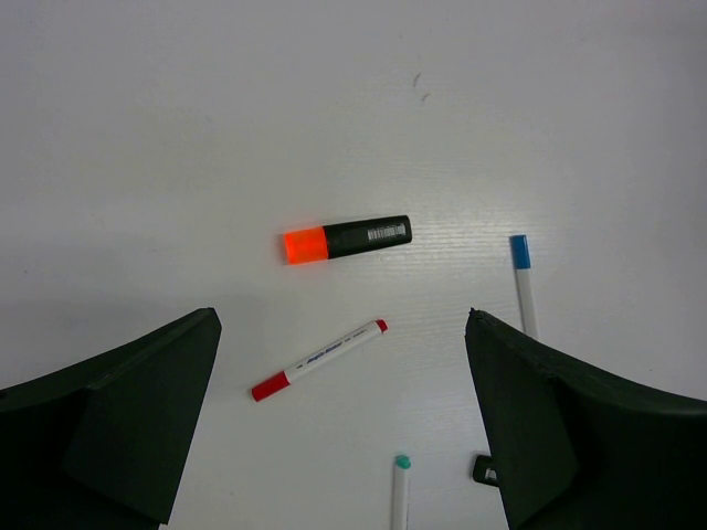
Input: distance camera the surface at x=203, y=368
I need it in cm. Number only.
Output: 13.7
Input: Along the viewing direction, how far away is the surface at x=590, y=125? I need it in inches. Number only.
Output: 15.8
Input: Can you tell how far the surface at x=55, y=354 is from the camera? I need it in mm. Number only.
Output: 323
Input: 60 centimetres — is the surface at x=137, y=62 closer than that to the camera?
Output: yes
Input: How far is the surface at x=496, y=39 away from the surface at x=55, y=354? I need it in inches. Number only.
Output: 17.6
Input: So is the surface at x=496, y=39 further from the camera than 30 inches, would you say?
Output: no
